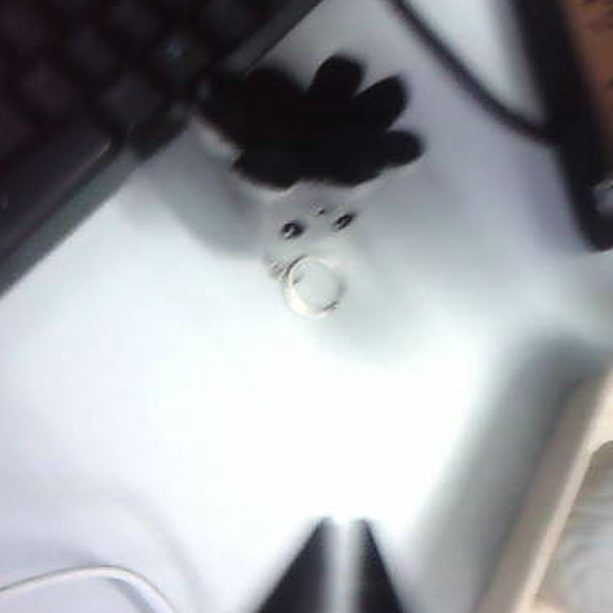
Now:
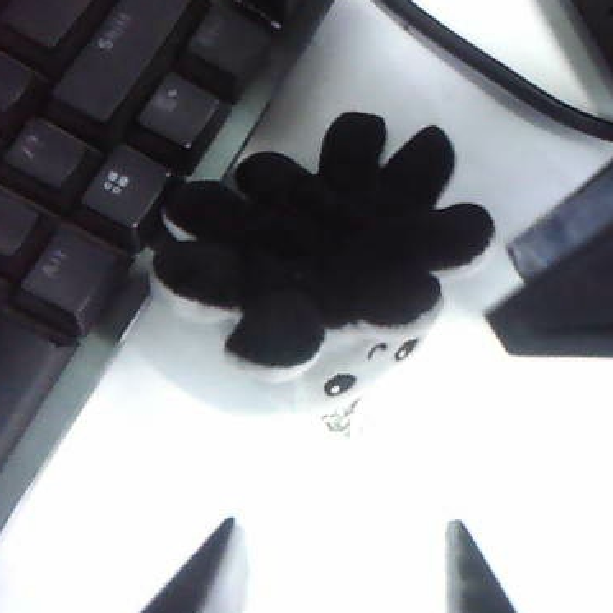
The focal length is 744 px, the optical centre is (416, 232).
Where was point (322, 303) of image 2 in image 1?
[298, 160]
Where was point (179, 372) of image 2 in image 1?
[174, 205]
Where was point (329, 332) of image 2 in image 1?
[299, 179]
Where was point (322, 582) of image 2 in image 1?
[241, 379]
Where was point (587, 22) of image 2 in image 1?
[527, 47]
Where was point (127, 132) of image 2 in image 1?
[189, 20]
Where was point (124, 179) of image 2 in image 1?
[178, 52]
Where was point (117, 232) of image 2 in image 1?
[165, 86]
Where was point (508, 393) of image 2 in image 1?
[405, 291]
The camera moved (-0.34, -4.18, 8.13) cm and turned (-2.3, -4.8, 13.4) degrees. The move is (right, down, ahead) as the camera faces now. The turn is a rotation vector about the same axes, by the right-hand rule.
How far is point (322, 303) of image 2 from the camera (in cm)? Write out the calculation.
Same point in image 1: (298, 160)
Lens distortion: small
Corrected for the turn = (298, 160) rotated by (2.3, 4.8, -13.4) degrees = (344, 153)
Parallax in y = 153 - 303 = -150 px
Pixels from centre = 153 - 232 = -79 px
Depth = (focal length · move down - pixels from centre · move ahead) / parallax = (744 · (-4.18) - (-79) · 8.13) / (-150) = (-3109.92 - (-642.27)) / (-150) = -2467.65 / (-150) = 16.5 cm
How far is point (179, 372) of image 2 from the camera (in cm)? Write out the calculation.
Same point in image 1: (174, 205)
Lens distortion: small
Corrected for the turn = (174, 205) rotated by (2.3, 4.8, -13.4) degrees = (237, 225)
Parallax in y = 225 - 372 = -147 px
Pixels from centre = 225 - 232 = -7 px
Depth = (focal length · move down - pixels from centre · move ahead) / parallax = (744 · (-4.18) - (-7) · 8.13) / (-147) = (-3109.92 - (-56.91)) / (-147) = -3053.01 / (-147) = 20.8 cm
